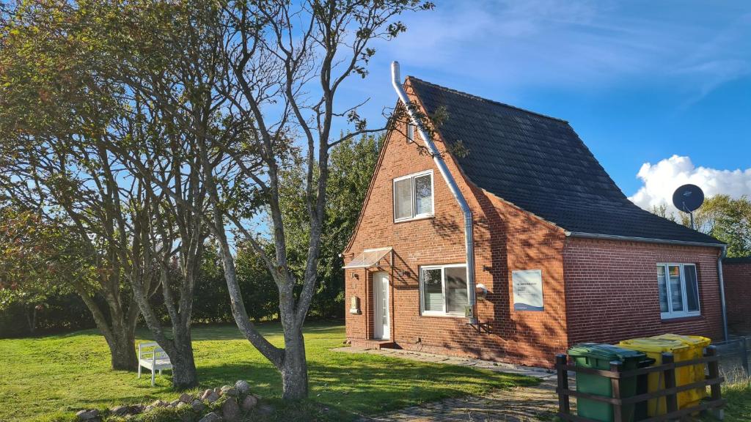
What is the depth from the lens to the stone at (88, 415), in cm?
813.3
